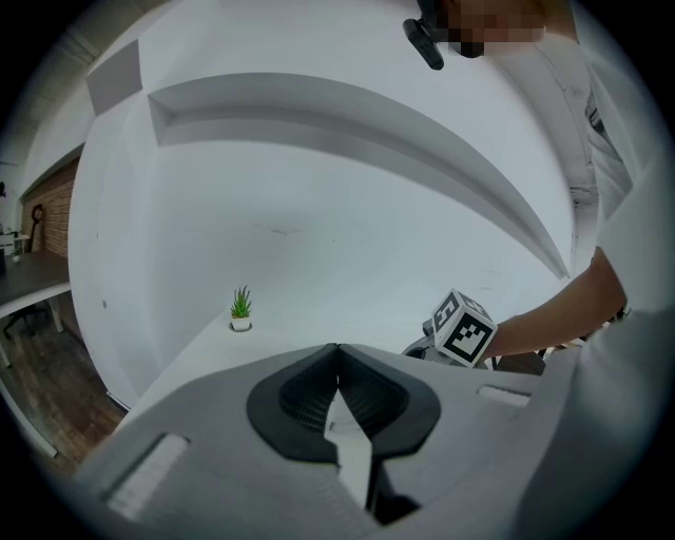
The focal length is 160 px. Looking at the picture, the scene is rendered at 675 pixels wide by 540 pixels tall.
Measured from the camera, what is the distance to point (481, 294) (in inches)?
28.47

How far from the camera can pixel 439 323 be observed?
0.655 ft

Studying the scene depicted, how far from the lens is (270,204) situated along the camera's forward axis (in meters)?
0.466

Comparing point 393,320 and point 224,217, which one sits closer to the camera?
point 224,217

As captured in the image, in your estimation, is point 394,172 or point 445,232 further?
point 445,232

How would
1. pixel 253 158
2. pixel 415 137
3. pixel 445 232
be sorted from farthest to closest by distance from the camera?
pixel 445 232 → pixel 415 137 → pixel 253 158

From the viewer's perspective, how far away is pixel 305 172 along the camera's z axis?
1.540 feet

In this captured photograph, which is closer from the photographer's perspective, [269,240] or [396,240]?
[269,240]

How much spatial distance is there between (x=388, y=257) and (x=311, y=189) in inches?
14.16

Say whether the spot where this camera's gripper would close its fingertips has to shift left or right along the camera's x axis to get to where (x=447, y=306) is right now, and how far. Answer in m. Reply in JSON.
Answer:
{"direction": "right", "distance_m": 0.154}

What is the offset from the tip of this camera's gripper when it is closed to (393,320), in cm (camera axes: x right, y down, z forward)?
(22.7, 16.2, 50.7)

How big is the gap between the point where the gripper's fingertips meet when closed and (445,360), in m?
0.173

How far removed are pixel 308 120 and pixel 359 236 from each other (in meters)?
0.459

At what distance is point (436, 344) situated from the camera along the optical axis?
0.173 metres

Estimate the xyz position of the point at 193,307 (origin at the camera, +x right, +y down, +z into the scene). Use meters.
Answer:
(-0.530, 0.146, 0.462)

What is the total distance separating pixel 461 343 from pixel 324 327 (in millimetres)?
427

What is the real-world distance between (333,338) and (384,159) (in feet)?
2.113

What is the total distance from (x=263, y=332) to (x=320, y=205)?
1.413 ft

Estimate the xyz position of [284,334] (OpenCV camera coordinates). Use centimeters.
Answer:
(-15.4, 19.6, 43.2)

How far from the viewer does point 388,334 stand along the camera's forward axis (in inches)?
21.19

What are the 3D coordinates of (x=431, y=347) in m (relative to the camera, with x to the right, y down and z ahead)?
(0.152, 0.127, 0.217)

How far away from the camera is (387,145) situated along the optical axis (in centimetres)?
50.0

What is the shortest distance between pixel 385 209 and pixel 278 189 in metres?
0.370

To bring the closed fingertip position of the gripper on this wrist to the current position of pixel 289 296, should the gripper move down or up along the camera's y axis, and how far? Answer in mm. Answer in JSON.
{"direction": "down", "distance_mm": 45}

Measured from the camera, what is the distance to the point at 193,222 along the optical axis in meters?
0.422

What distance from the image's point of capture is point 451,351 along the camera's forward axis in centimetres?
16.0

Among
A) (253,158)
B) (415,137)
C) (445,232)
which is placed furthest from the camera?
(445,232)
